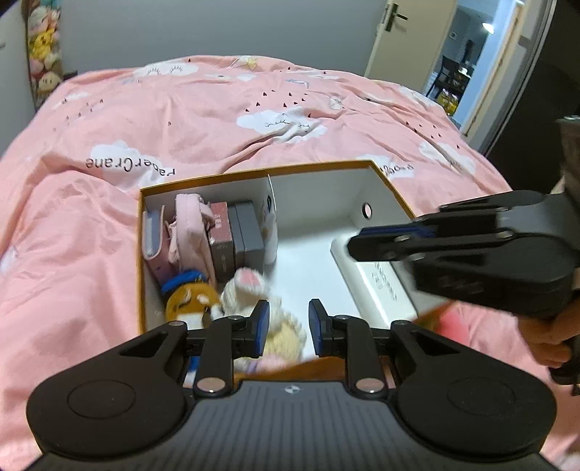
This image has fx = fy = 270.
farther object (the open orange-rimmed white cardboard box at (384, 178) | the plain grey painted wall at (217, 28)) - the plain grey painted wall
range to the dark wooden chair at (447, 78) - 3.14 m
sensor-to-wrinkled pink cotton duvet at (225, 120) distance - 0.52 m
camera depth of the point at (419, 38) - 1.58 m
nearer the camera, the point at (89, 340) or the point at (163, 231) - the point at (89, 340)
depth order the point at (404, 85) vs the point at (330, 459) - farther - the point at (404, 85)
